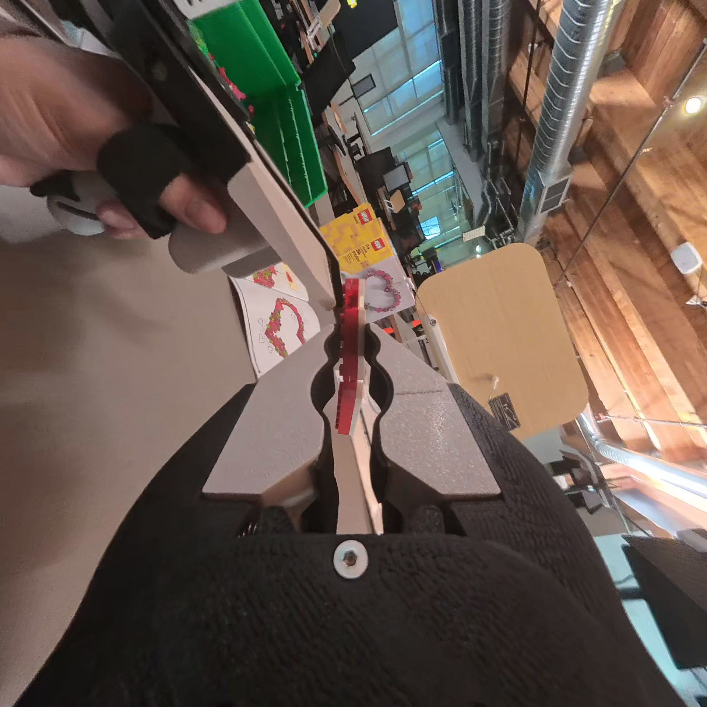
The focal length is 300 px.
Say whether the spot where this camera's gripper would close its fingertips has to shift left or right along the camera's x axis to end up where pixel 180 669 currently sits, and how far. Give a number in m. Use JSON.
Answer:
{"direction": "left", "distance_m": 0.023}

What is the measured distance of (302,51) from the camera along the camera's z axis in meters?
2.712

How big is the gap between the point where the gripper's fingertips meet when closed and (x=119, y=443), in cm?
15.2

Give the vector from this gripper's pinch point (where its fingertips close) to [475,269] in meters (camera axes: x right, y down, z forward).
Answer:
(0.216, -0.135, 0.371)

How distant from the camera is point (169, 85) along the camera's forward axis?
10.0cm

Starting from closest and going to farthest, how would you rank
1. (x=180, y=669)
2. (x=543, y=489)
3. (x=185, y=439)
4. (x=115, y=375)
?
(x=180, y=669) → (x=543, y=489) → (x=115, y=375) → (x=185, y=439)

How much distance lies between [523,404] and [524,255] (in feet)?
0.872

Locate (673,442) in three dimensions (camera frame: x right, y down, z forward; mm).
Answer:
(4597, 1283, 4263)

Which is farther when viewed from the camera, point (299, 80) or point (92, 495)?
point (299, 80)

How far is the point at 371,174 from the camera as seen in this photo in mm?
4040

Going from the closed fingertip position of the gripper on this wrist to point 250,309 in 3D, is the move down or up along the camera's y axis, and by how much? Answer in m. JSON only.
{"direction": "up", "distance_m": 0.034}

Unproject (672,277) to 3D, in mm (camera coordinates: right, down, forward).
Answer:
(3724, -887, 3458)

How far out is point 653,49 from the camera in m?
2.703

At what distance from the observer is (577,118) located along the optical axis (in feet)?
9.821

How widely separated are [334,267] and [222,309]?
0.176m

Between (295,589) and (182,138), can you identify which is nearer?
(295,589)

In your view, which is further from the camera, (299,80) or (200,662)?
(299,80)

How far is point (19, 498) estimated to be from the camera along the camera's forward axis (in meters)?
0.131

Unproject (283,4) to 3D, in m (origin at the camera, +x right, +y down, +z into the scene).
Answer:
(-0.603, -3.019, 2.564)

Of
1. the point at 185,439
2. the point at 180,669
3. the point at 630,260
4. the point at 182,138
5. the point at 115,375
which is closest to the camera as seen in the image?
the point at 180,669

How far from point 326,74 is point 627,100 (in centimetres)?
315.8

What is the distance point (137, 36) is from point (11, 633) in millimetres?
223

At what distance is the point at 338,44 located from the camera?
2.003m

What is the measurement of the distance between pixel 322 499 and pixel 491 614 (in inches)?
11.37

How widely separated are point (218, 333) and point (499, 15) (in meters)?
6.127

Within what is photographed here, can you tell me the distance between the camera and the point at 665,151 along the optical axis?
279.9 centimetres

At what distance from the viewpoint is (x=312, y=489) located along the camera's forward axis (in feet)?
0.238
